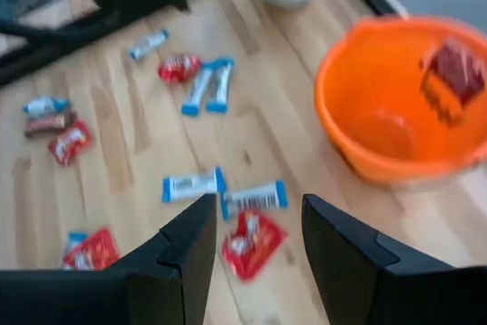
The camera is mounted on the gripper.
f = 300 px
What's the distance from the claw tips to the red packet near [251, 245]? Measure in centimetres. Round it. Answer: 26 centimeters
